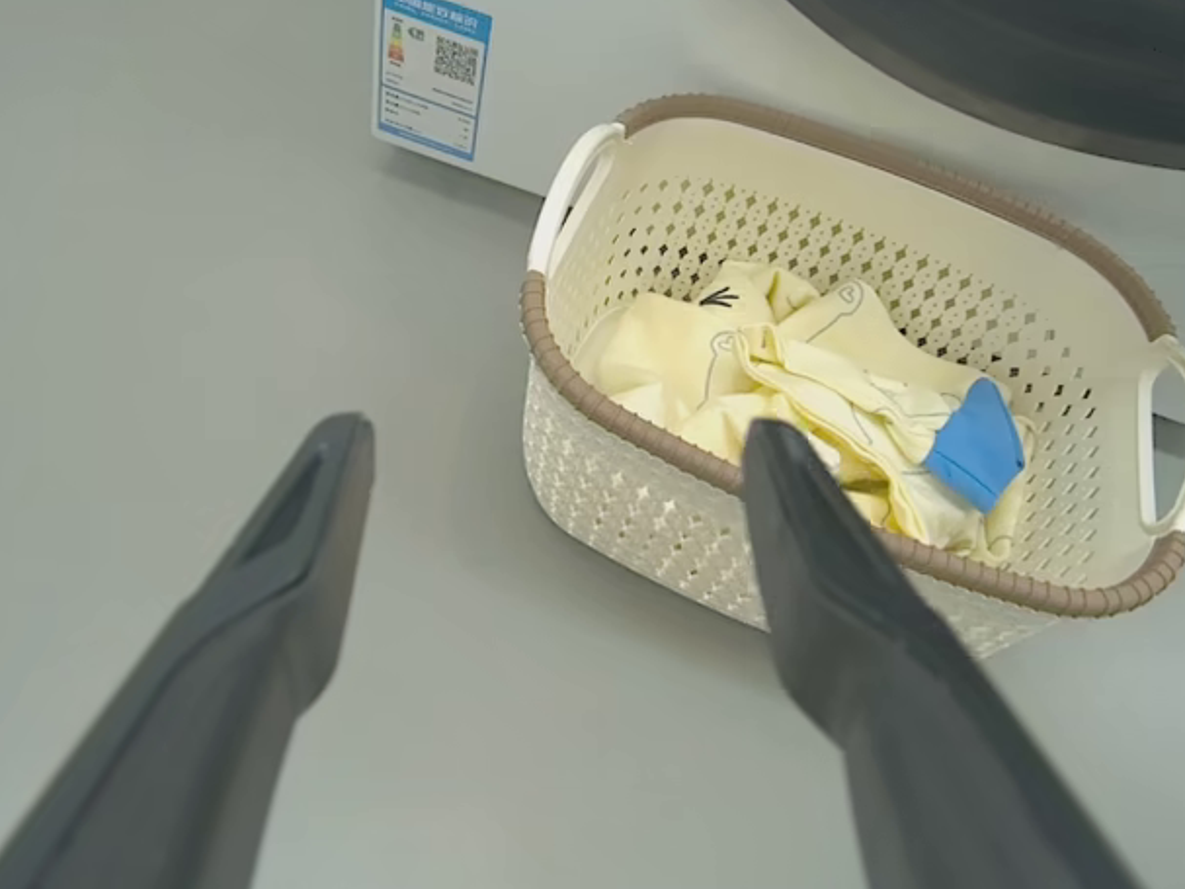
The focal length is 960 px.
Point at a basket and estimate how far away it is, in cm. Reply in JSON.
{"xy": [719, 180], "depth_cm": 52.6}
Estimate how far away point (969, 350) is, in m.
0.530
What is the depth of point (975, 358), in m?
0.530
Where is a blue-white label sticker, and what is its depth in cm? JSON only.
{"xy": [432, 34], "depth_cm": 54.1}
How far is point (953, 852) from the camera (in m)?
0.062
